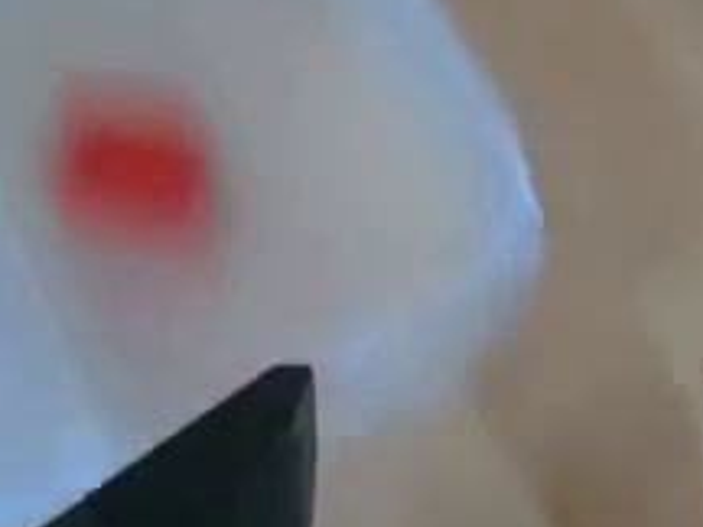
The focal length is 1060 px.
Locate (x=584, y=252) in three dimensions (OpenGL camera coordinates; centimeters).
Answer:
(6.4, 0.3, -28.5)

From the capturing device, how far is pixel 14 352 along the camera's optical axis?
1.003 ft

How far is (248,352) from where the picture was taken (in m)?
0.295

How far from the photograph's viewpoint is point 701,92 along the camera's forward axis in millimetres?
288

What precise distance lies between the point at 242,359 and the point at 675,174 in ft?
0.427

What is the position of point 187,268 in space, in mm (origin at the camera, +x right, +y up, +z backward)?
(-46, -1, -302)

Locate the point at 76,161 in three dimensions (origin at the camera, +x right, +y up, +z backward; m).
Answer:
(-0.079, 0.030, -0.311)

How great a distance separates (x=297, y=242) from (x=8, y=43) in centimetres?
11.1

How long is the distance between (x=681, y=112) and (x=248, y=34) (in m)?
0.128

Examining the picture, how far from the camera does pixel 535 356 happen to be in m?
0.282

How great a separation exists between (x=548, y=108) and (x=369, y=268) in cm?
6.8

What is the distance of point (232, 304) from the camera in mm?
298

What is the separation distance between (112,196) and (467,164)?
103 millimetres

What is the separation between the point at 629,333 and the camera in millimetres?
279

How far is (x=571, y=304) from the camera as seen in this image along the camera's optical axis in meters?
0.283

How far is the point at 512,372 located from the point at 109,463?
11.4cm

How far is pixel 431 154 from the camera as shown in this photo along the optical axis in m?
0.297

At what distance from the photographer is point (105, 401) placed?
299 mm
